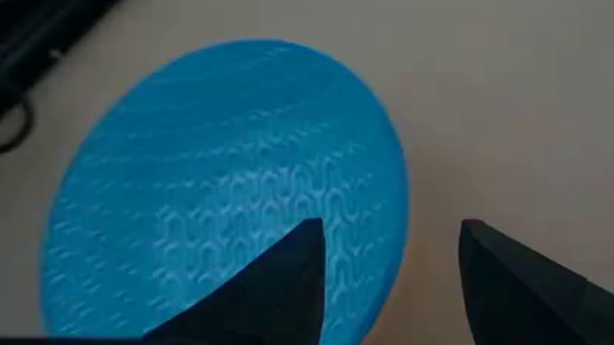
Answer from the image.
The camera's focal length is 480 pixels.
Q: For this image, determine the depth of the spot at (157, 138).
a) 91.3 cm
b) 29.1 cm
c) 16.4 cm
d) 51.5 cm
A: c
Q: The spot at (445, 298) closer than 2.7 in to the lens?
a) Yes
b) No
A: b
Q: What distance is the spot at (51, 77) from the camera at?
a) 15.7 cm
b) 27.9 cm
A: b
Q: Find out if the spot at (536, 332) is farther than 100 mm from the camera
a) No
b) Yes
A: a
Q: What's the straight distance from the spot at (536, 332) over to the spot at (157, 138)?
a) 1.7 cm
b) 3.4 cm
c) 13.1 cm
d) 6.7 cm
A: c
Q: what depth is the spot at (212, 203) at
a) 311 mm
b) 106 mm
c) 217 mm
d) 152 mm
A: d
